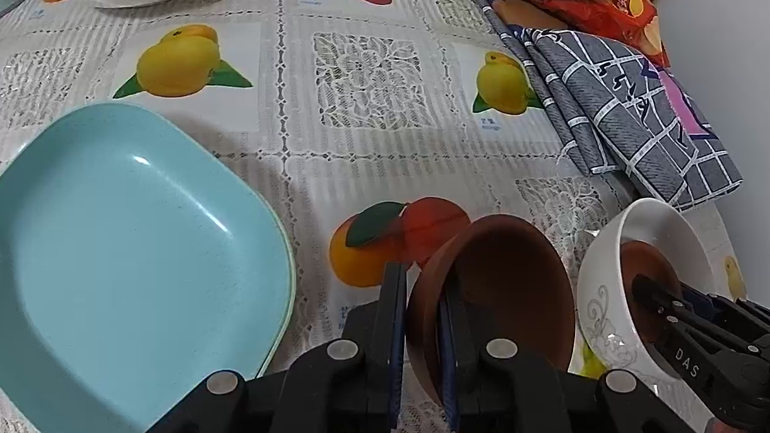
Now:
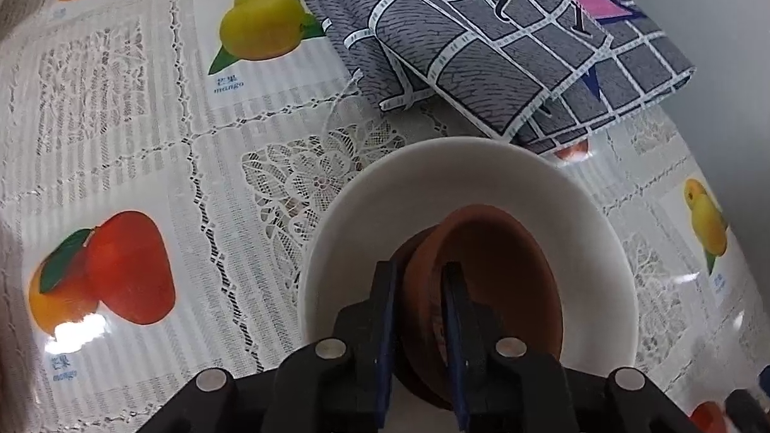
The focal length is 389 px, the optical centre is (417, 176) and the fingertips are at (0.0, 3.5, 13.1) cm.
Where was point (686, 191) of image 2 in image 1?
[725, 263]
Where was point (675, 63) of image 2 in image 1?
[732, 175]
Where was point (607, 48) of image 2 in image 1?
[695, 157]
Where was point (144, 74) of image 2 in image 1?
[422, 92]
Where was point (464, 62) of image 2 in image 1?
[652, 157]
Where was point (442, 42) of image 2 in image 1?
[640, 142]
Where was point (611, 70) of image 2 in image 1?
[694, 173]
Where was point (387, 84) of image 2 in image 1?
[597, 157]
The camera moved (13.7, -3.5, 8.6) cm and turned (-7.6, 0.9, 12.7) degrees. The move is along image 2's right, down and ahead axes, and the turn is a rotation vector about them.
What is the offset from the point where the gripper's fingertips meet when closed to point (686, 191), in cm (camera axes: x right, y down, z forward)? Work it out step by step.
Match in image 1: (725, 263)
Lens distortion: too large to triangulate
Depth by eye ≈ 24.1 cm
Right of the camera ≈ 20.2 cm
Down from the camera ≈ 1.2 cm
Offset = (right, down, depth) − fingertips = (20.2, 1.2, 24.1) − (0.0, 3.5, 13.1) = (20.2, -2.3, 11.0) cm
Between the fingers? no
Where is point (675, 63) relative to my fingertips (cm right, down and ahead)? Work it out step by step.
Match in image 1: (732, 175)
Lens distortion: too large to triangulate
Depth by eye ≈ 24.6 cm
Right of the camera ≈ 20.2 cm
Down from the camera ≈ -8.8 cm
Offset = (right, down, depth) − fingertips = (20.2, -8.8, 24.6) − (0.0, 3.5, 13.1) = (20.2, -12.3, 11.5) cm
Between the fingers? no
